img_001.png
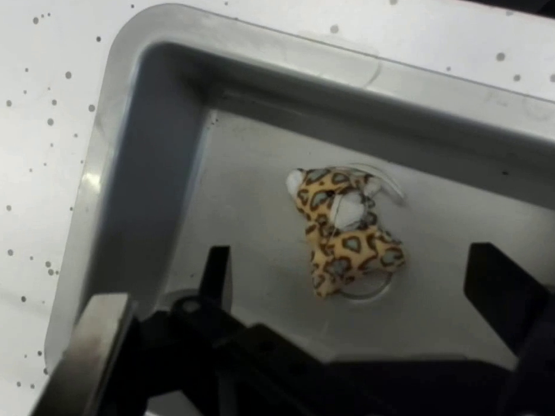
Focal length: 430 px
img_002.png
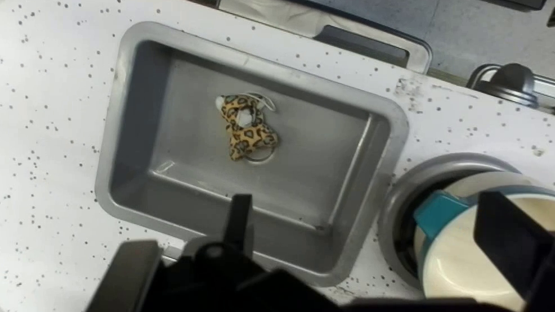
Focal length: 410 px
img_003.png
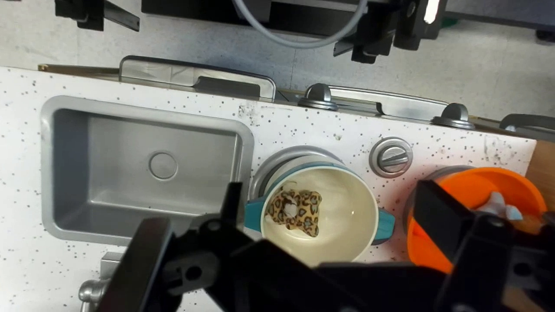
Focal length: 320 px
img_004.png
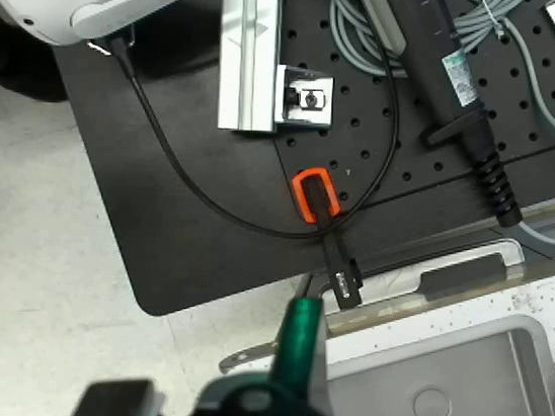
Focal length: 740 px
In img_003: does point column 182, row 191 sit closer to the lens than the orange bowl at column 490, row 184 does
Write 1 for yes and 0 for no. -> 0
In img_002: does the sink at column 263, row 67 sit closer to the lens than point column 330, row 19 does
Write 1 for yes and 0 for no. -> 1
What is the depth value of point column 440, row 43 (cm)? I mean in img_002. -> 84.0 centimeters
